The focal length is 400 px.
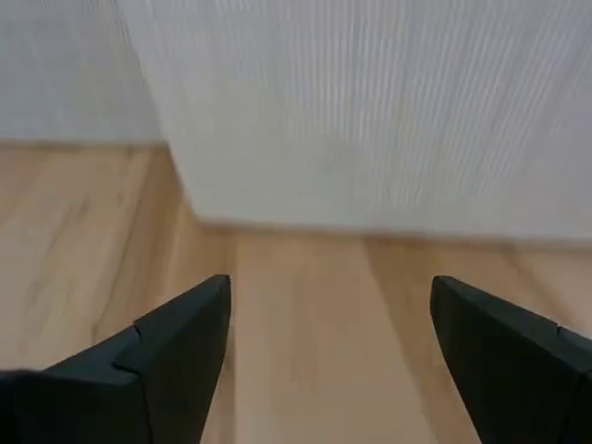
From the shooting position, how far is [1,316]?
0.219 meters

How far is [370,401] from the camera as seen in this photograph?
0.179 meters

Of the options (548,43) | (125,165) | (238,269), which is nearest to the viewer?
(548,43)

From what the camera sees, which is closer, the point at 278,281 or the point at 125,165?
the point at 278,281

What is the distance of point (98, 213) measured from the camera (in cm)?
29.6

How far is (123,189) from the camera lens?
1.056ft

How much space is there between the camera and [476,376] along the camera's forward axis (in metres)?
0.084

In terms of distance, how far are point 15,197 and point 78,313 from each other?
0.153 meters

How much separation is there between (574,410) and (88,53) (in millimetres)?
400

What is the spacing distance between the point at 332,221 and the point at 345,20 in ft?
0.426

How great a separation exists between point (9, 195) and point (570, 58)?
38.4cm

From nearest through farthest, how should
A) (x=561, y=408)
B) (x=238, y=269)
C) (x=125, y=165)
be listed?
(x=561, y=408) < (x=238, y=269) < (x=125, y=165)

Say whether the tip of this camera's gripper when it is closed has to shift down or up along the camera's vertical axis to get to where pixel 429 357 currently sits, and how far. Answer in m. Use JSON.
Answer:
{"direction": "down", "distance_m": 0.047}

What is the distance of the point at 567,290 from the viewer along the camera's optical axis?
0.762ft

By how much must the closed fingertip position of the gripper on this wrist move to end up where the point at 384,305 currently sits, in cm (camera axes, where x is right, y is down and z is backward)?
(3.9, 2.7, -11.5)

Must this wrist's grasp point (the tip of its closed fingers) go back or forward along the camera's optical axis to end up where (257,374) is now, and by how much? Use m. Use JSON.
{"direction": "forward", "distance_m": 0.081}

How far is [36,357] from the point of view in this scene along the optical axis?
0.651 feet

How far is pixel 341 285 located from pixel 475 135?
0.376 feet

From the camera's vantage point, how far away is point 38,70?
35.7cm

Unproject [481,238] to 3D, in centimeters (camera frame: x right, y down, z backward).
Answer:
(12.7, 1.1, -27.2)

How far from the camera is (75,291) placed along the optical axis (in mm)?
233

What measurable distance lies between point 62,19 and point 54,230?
0.586ft

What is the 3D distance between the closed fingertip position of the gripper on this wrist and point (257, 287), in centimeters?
13.2

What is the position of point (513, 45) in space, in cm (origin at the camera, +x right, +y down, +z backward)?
(10.0, -8.2, -18.3)

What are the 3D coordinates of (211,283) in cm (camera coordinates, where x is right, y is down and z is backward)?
(-2.1, 1.5, -10.0)
